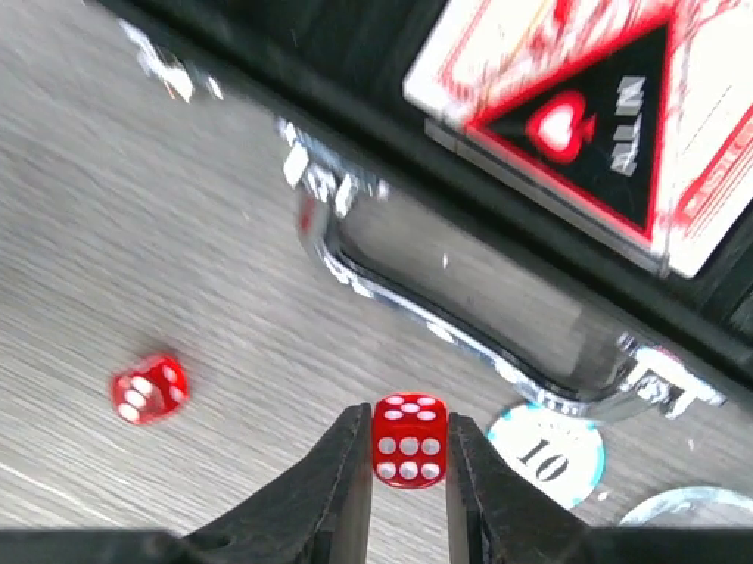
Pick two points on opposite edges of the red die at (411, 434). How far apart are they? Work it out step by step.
Physical size ≈ 2.2 cm
Edge pixels: (411, 393), (411, 488)
Apparent size = 488 − 393 = 95 px
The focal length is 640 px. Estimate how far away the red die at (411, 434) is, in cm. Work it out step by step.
Depth = focal length × physical size ÷ apparent size = 640 × 2.2 ÷ 95 = 14.8 cm
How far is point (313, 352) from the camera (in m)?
0.211
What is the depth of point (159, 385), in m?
0.202
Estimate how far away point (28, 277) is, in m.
0.213
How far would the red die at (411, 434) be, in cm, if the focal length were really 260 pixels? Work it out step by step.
Depth = focal length × physical size ÷ apparent size = 260 × 2.2 ÷ 95 = 6.0 cm
